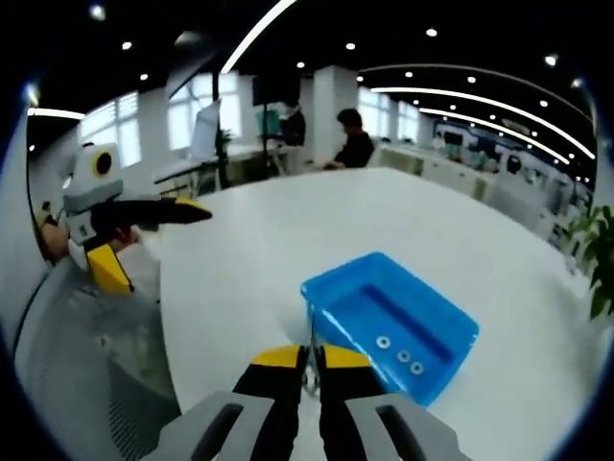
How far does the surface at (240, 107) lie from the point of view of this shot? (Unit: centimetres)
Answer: That's 316.8 cm.
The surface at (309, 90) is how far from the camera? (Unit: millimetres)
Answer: The camera is 3530 mm from the surface at (309, 90).
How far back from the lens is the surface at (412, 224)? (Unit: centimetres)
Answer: That's 45.7 cm.
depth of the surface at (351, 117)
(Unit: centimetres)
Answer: Depth: 151.1 cm.
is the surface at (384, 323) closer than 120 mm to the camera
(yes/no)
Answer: No
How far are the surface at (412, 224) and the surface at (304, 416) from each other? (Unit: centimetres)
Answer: 46.0 cm or so.
